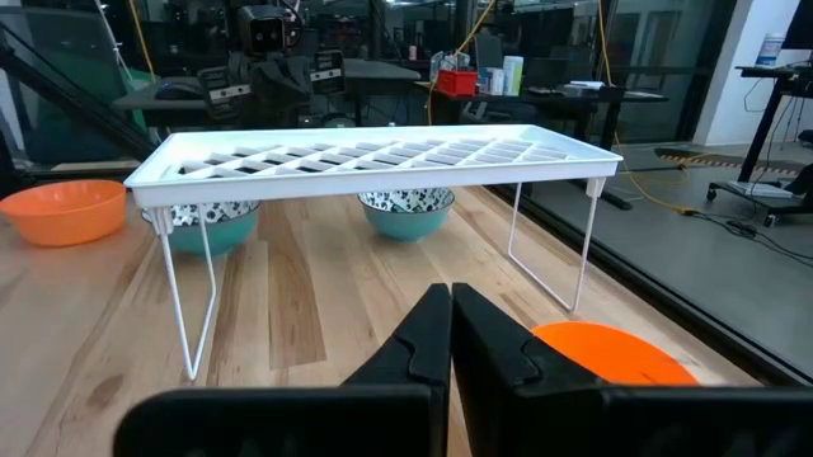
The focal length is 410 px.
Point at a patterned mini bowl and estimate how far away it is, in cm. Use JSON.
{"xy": [404, 213], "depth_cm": 47.5}
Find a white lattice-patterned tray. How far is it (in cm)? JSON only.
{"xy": [207, 166], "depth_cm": 30.2}
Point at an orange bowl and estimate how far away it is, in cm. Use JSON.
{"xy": [64, 213], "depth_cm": 46.0}
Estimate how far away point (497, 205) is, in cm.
65.2
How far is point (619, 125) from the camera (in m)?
4.25
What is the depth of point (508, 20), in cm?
350.5
